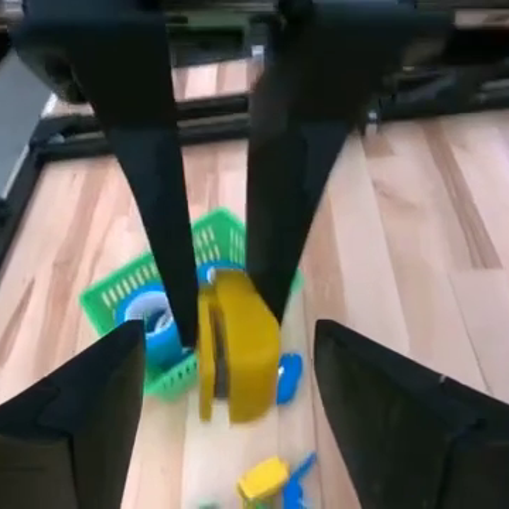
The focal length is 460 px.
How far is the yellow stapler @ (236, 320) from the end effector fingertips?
approximately 0.014 m
